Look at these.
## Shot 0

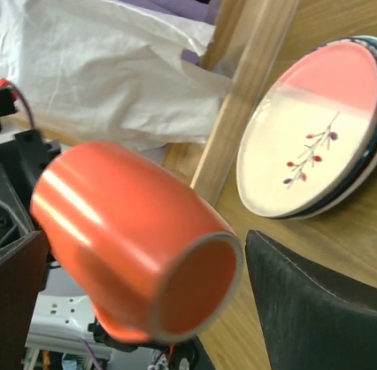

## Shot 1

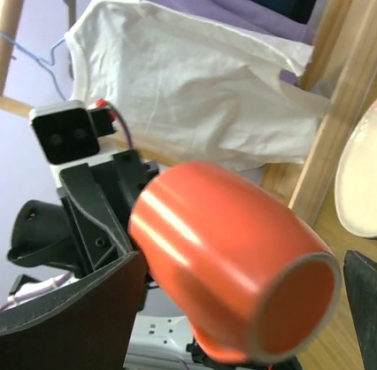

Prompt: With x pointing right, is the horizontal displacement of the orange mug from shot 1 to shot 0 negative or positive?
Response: negative

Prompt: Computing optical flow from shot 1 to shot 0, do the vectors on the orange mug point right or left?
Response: left

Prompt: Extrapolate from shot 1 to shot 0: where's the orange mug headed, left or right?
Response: left

